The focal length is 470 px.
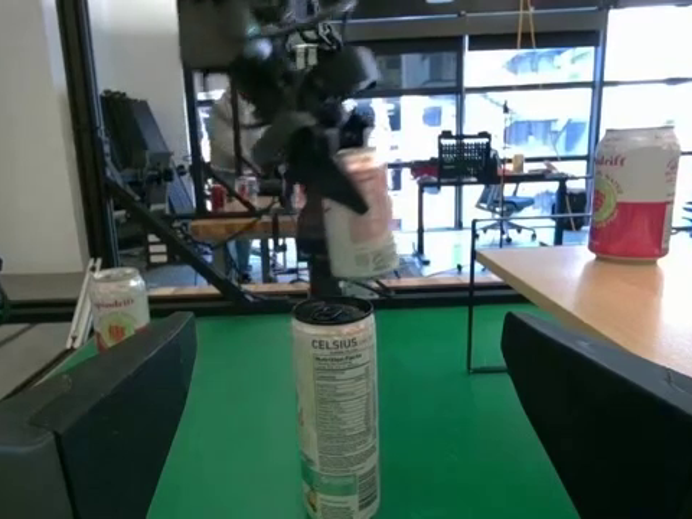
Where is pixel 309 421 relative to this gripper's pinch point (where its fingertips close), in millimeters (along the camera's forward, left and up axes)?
(175, 26, -80)

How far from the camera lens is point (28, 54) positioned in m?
3.320

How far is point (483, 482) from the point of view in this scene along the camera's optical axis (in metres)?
0.401

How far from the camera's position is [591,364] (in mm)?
81

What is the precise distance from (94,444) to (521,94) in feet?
15.751

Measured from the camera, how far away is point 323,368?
272 millimetres

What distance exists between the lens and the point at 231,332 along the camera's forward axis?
743 millimetres

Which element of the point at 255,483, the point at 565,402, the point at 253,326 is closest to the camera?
the point at 565,402

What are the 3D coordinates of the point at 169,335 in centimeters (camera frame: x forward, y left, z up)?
(9.0, 3.5, -1.5)

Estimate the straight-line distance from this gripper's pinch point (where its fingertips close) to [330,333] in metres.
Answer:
0.161

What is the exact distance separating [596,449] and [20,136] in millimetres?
4339

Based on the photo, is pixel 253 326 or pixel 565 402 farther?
pixel 253 326

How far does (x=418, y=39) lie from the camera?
13.823ft

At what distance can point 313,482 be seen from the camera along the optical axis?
298 mm

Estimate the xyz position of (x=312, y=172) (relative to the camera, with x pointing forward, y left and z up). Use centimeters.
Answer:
(40.5, 3.0, 7.5)

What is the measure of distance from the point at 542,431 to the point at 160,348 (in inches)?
3.01

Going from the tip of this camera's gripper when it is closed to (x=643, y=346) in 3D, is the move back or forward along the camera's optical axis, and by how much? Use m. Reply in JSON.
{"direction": "forward", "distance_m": 0.161}

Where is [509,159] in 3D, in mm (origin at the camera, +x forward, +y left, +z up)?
(4100, -1393, 858)

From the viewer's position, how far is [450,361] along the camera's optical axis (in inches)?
24.70

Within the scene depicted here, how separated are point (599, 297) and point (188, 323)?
1.120 ft

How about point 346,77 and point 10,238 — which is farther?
point 10,238

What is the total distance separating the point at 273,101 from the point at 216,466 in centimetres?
33.1

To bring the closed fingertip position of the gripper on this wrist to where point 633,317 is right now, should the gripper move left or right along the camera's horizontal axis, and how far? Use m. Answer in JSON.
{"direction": "right", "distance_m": 0.184}

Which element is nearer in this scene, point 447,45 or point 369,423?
point 369,423

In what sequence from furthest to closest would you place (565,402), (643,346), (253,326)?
(253,326)
(643,346)
(565,402)

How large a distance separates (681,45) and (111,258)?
202.11 inches

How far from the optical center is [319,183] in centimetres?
40.9
